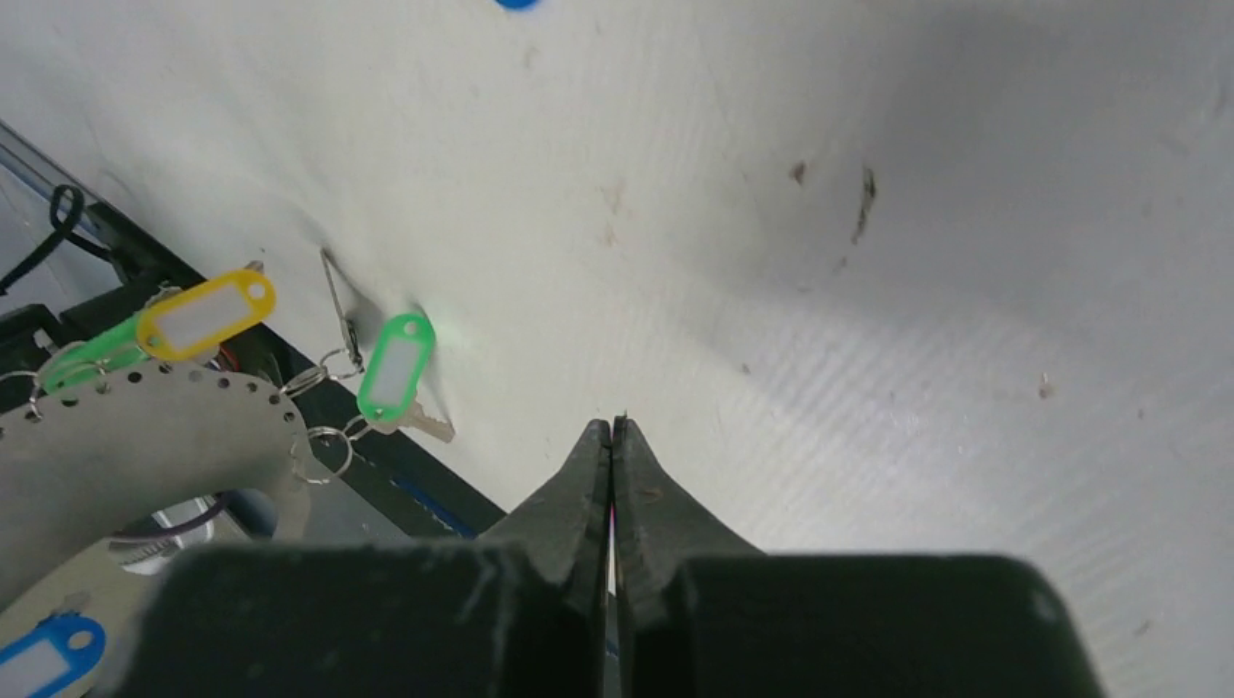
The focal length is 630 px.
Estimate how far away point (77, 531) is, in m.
0.216
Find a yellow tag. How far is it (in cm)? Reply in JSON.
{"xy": [207, 313], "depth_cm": 25.9}
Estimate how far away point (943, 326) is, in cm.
13.8
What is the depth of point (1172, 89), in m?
0.096
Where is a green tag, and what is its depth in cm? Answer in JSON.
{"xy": [409, 338], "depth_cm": 25.9}
